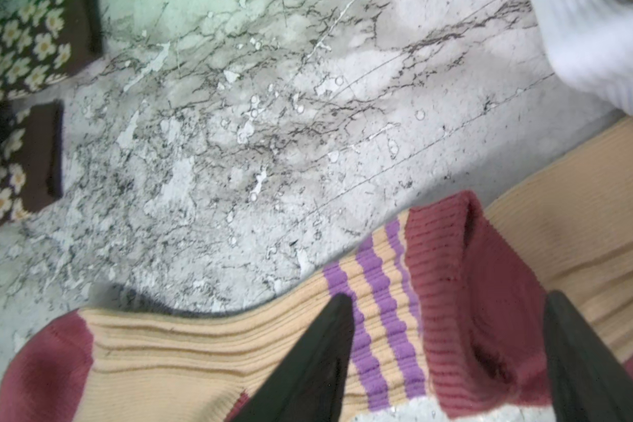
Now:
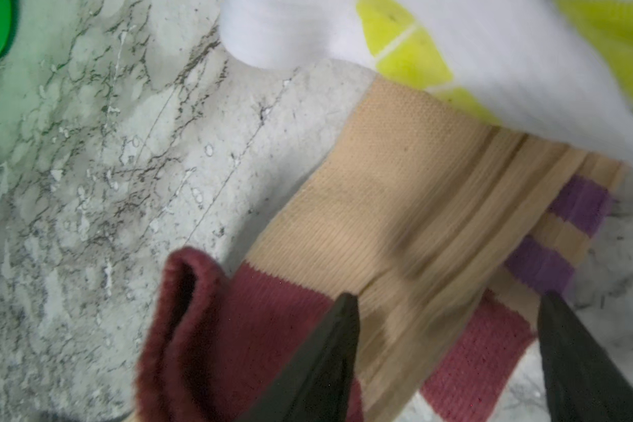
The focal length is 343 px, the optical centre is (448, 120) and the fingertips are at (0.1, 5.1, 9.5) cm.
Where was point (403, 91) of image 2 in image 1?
out of view
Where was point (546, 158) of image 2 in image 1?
out of view
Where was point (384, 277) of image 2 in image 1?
[591, 268]
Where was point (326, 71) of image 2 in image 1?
[561, 96]
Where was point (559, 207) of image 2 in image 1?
out of view
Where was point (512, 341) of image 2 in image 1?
out of view
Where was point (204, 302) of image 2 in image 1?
[481, 237]
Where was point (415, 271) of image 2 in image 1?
[623, 273]
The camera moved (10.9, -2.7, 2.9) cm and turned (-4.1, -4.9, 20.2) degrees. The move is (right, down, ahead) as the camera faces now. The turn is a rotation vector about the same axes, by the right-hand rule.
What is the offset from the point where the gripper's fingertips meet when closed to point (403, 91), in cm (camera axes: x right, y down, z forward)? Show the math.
In image 1: out of view, so can't triangulate
Depth by eye: about 10.7 cm
Right of the camera = (x - centre x) * depth / focal length = (403 - 448) * 10.7 / 343 = -1.4 cm
Down from the camera = (y - centre y) * depth / focal length = (91 - 120) * 10.7 / 343 = -0.9 cm
From the fingertips = (right, down, depth) - fingertips = (-1.4, -0.9, 10.7) - (0.1, 5.1, 9.5) = (-1.5, -6.0, 1.2) cm
Between the fingers? no
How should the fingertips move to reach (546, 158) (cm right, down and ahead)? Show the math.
In image 1: out of view, so can't triangulate
Depth by eye: about 9.4 cm
Right of the camera = (x - centre x) * depth / focal length = (546 - 448) * 9.4 / 343 = 2.7 cm
Down from the camera = (y - centre y) * depth / focal length = (158 - 120) * 9.4 / 343 = 1.0 cm
From the fingertips = (right, down, depth) - fingertips = (2.7, 1.0, 9.4) - (0.1, 5.1, 9.5) = (2.6, -4.1, -0.1) cm
Between the fingers? no
